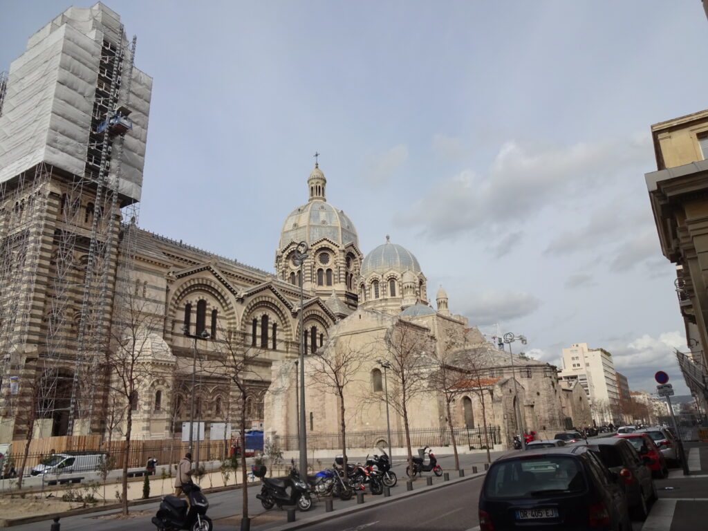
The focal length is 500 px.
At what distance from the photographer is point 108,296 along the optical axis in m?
29.3

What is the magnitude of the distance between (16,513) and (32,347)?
15.2 meters

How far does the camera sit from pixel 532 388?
38.8 m

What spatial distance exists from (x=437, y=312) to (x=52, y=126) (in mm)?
32138

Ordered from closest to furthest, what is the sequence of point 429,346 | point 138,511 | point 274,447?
1. point 138,511
2. point 274,447
3. point 429,346

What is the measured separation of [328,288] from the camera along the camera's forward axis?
195 feet

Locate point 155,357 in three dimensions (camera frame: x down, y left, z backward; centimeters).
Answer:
(544, 1171, -2970)

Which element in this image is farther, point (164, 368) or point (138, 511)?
point (164, 368)

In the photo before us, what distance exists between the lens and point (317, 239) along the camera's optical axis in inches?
2373

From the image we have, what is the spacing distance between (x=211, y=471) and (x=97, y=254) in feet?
48.4

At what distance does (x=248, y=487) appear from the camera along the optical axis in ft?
60.5

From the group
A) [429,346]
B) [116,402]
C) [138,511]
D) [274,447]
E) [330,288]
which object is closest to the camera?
[138,511]

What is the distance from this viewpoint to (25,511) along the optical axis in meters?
12.5

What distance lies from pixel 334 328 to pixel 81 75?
23406 mm

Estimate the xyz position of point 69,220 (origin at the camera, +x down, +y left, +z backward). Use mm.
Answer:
(-2604, 16359, -29000)

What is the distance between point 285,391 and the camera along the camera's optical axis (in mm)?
34469

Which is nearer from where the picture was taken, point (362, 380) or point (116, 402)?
point (116, 402)

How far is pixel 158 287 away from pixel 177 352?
4.70 meters

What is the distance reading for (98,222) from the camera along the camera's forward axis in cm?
3100

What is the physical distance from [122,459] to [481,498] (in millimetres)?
23120

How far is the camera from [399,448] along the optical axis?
31.1 metres

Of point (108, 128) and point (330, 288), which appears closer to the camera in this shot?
point (108, 128)

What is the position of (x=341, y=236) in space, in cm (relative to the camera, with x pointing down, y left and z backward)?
(-349, 147, -6138)
